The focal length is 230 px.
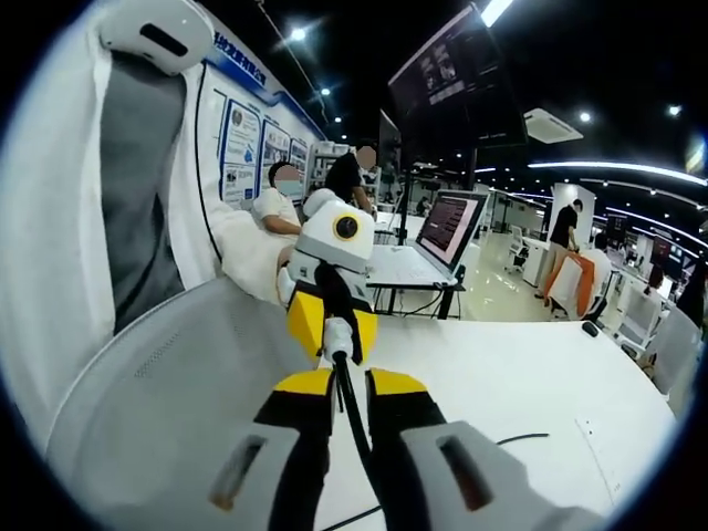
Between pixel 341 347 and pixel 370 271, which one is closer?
pixel 341 347

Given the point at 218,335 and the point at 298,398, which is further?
the point at 218,335

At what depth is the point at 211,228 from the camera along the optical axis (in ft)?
0.909

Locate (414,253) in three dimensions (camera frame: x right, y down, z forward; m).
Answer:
(0.203, -0.044, 0.779)

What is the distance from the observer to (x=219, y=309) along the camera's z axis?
0.864 feet

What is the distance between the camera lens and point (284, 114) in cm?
252.7

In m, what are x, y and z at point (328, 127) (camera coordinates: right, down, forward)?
(-0.544, -2.817, 4.117)

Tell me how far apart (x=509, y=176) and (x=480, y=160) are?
2.563 ft

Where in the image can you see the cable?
[352,409]

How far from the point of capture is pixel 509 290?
9.186ft

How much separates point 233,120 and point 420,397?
2.324 m

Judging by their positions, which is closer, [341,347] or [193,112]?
[341,347]

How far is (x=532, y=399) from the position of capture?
33.2 centimetres

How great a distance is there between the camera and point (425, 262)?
2.286 ft

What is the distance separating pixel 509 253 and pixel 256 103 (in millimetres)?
4518

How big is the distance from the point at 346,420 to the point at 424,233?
0.659 meters

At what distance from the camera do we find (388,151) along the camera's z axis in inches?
53.72

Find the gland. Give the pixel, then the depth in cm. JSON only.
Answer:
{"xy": [339, 339], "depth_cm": 14.8}

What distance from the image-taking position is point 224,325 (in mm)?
265
